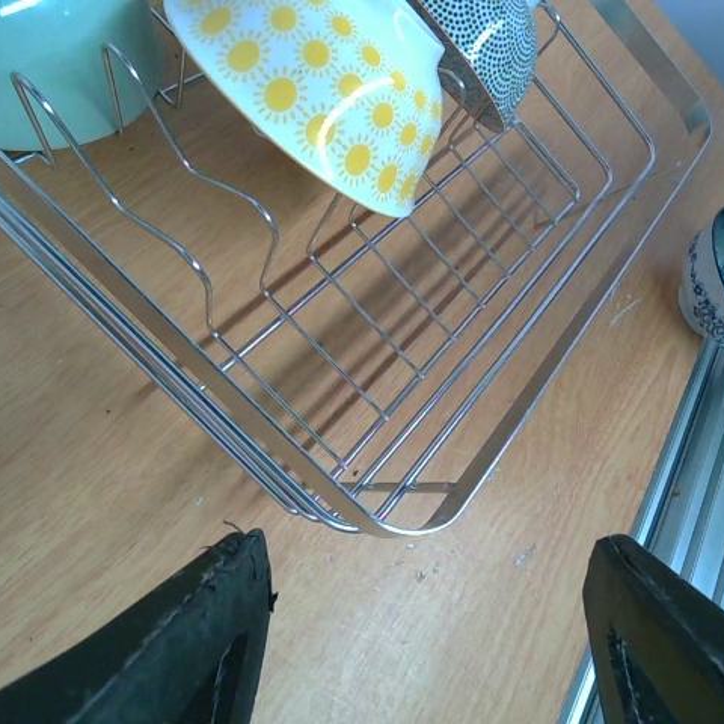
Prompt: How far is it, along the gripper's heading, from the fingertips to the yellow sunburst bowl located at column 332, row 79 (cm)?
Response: 14.6

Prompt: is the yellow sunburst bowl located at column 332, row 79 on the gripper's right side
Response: No.

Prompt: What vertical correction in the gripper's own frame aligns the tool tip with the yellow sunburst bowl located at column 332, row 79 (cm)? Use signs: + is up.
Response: 7.0

